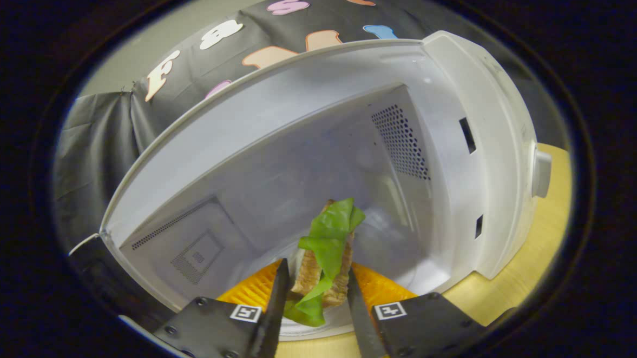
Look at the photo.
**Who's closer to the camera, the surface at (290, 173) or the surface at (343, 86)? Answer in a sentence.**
The nearer to the camera, of the surface at (290, 173) and the surface at (343, 86), is the surface at (343, 86).

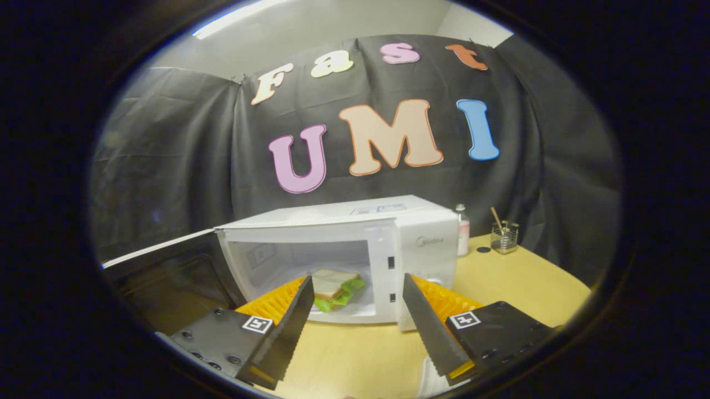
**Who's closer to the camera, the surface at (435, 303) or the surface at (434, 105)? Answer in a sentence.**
The nearer to the camera, of the surface at (435, 303) and the surface at (434, 105), is the surface at (435, 303).

